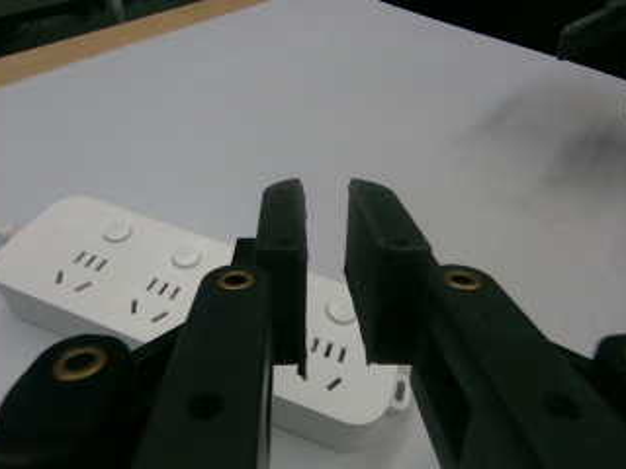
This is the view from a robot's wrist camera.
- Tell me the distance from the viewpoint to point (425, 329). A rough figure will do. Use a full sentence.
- In camera coordinates, point (425, 329) has a depth of 3 in.
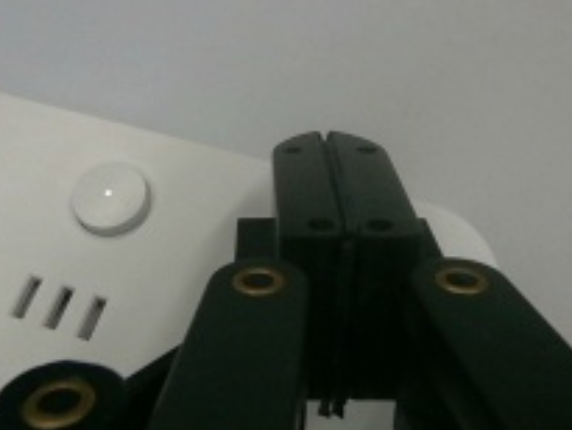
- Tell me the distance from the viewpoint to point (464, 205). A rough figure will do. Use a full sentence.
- In camera coordinates, point (464, 205) has a depth of 6 in.
